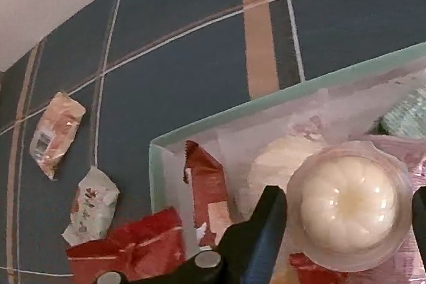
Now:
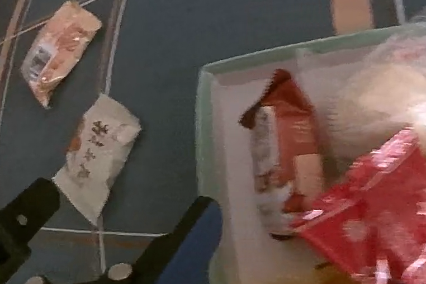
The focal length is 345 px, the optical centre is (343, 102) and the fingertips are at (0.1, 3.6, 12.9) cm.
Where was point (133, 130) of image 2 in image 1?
[114, 193]
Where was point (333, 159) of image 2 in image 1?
[238, 205]
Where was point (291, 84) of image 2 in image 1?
[201, 150]
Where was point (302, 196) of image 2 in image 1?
[214, 234]
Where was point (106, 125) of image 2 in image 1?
[95, 191]
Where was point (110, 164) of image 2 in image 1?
[100, 220]
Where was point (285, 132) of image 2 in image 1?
[200, 186]
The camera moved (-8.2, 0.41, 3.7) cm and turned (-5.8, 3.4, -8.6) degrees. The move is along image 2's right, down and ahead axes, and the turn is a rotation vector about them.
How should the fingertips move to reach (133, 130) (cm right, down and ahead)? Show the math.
Same point in image 1: (114, 193)
Lens distortion: too large to triangulate
Estimated depth: about 20.4 cm
Right of the camera: about -14.4 cm
Down from the camera: about 1.9 cm
Offset = (right, down, depth) - fingertips = (-14.4, 1.9, 20.4) - (0.1, 3.6, 12.9) = (-14.5, -1.7, 7.5) cm
Is that point where the fingertips would close? no
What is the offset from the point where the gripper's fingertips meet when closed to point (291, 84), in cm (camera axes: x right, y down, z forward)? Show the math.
Same point in image 1: (201, 150)
Lens distortion: too large to triangulate
Estimated depth: about 16.6 cm
Right of the camera = (x - centre x) * depth / focal length = (291 - 343) * 16.6 / 345 = -2.5 cm
Down from the camera = (y - centre y) * depth / focal length = (84 - 102) * 16.6 / 345 = -0.9 cm
Offset = (right, down, depth) - fingertips = (-2.5, -0.9, 16.6) - (0.1, 3.6, 12.9) = (-2.6, -4.5, 3.7) cm
Is that point where the fingertips would close? no
